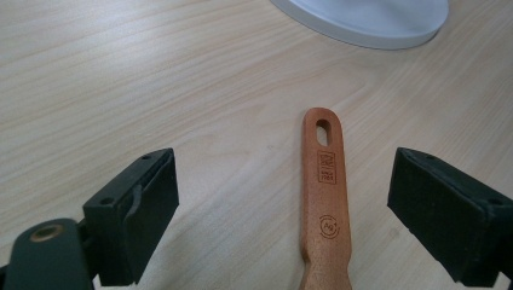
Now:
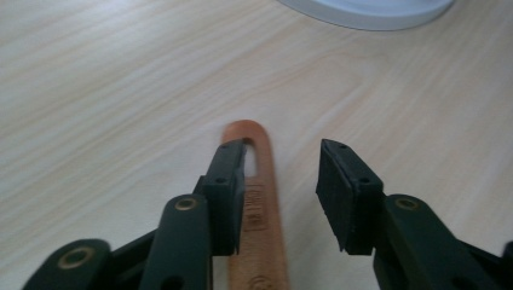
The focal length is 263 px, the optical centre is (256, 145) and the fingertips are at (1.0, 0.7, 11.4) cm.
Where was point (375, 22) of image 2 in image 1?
[376, 41]
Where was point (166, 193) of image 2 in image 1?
[212, 150]
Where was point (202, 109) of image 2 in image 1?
[239, 92]
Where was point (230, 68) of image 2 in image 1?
[261, 65]
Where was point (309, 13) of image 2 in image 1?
[322, 32]
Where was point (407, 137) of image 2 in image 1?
[403, 126]
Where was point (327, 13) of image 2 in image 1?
[338, 33]
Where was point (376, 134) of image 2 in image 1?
[379, 122]
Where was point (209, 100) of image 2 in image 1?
[245, 87]
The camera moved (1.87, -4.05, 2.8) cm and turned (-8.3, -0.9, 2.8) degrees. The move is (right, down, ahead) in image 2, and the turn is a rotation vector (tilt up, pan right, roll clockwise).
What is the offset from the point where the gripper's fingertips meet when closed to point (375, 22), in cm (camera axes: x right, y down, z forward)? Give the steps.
Match in image 1: (376, 41)
Lens distortion: small
Without the rotation = (376, 41) rotated by (8.3, 0.9, -2.8) degrees = (384, -14)
Shift in y = -14 - 22 = -36 px
Pixels from centre = -14 - 145 = -159 px
Depth = (focal length · move down - pixels from centre · move ahead) / shift = (263 · (-4.05) - (-159) · 2.8) / (-36) = (-1065.15 - (-445.2)) / (-36) = -619.95 / (-36) = 17.2 cm
Right of the camera = (x - centre x) · depth / focal length = (375 - 256) · 17.2 / 263 = 7.8 cm
Down from the camera = (y - centre y) · depth / focal length = (22 - 145) · 17.2 / 263 = -8.0 cm
From the fingertips = (right, down, depth) - fingertips = (7.8, -8.0, 17.2) - (1.0, 0.7, 11.4) = (6.8, -8.7, 5.8) cm
Between the fingers? no
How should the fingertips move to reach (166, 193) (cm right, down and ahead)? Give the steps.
Match in image 1: (212, 150)
Lens distortion: small
Without the rotation = (212, 150) rotated by (8.3, 0.9, -2.8) degrees = (215, 114)
Shift in y = 114 - 193 = -79 px
Pixels from centre = 114 - 145 = -31 px
Depth = (focal length · move down - pixels from centre · move ahead) / shift = (263 · (-4.05) - (-31) · 2.8) / (-79) = (-1065.15 - (-86.8)) / (-79) = -978.35 / (-79) = 12.4 cm
Right of the camera = (x - centre x) · depth / focal length = (166 - 256) · 12.4 / 263 = -4.2 cm
Down from the camera = (y - centre y) · depth / focal length = (193 - 145) · 12.4 / 263 = 2.3 cm
From the fingertips = (right, down, depth) - fingertips = (-4.2, 2.3, 12.4) - (1.0, 0.7, 11.4) = (-5.2, 1.6, 1.0) cm
Between the fingers? no
